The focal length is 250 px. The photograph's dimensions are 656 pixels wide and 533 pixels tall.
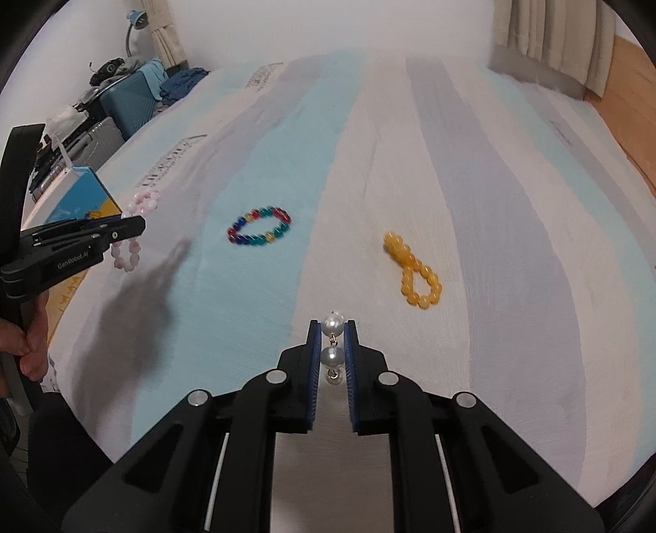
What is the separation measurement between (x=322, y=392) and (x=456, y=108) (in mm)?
649

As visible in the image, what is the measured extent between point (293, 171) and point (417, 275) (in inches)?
8.91

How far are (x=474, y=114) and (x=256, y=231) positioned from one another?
22.46 inches

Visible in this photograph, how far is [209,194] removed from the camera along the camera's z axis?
0.32 metres

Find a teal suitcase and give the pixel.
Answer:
[131,102]

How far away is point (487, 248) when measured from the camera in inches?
9.18

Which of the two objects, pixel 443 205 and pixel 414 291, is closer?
pixel 414 291

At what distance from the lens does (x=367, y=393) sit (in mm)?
72

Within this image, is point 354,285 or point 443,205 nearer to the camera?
point 354,285

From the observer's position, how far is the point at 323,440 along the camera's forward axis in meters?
0.15

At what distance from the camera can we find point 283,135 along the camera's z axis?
1.362 feet

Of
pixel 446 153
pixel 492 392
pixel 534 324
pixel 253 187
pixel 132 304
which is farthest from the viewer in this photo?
pixel 446 153

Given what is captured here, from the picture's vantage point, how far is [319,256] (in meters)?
0.24

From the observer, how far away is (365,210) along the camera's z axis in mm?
274

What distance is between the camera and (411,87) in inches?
21.88

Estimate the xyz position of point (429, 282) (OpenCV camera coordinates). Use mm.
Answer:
(84, 13, 213)

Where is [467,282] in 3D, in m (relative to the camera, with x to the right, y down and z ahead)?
(0.124, 0.014, 0.213)

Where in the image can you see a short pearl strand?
(333, 347)

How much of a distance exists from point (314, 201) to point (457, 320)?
201 mm
